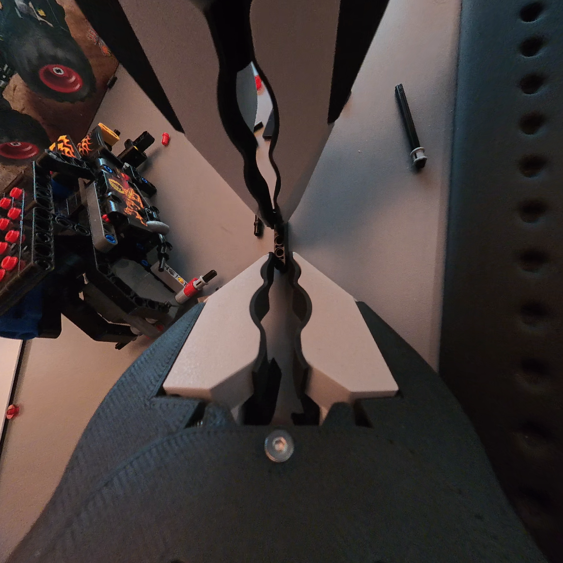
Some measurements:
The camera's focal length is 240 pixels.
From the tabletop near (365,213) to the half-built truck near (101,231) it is 5.8 inches.
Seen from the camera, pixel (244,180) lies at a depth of 4.3 inches.
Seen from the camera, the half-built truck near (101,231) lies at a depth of 4.9 inches.
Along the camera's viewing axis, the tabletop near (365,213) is 5.7 inches out.
